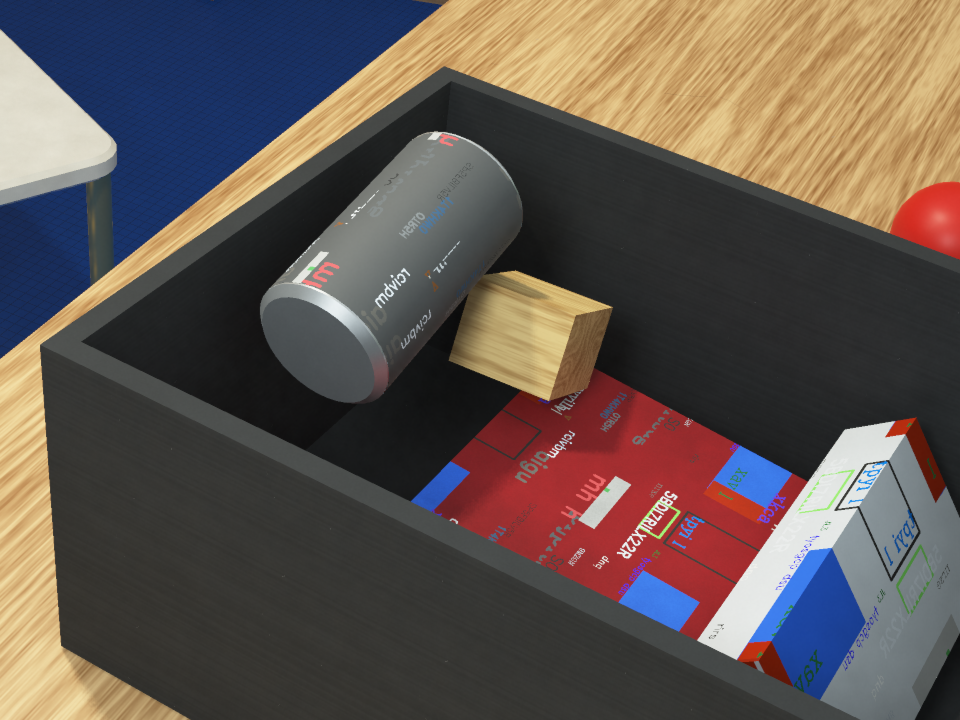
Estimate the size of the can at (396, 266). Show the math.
Physical span ≈ 13.3 cm
Endpoints: (293, 375), (497, 161)
Apparent span = √((497 - 293)² + (375 - 161)²) = 296 px
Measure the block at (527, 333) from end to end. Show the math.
Physical span ≈ 7.0 cm
Endpoints: (464, 310), (595, 359)
Apparent span = √((595 - 464)² + (359 - 310)²) = 140 px
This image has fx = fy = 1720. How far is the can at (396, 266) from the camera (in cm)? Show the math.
Distance = focal length · physical span / apparent span = 1720 · 13.3 / 296 = 77.3 cm
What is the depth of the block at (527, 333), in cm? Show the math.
Distance = focal length · physical span / apparent span = 1720 · 7.0 / 140 = 86.0 cm
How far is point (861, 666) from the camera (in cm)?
72.8
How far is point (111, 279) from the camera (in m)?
0.999
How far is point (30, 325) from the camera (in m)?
2.388
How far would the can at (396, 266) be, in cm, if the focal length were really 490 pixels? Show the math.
Distance = focal length · physical span / apparent span = 490 · 13.3 / 296 = 22.0 cm
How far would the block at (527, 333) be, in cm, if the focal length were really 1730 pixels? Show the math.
Distance = focal length · physical span / apparent span = 1730 · 7.0 / 140 = 86.5 cm
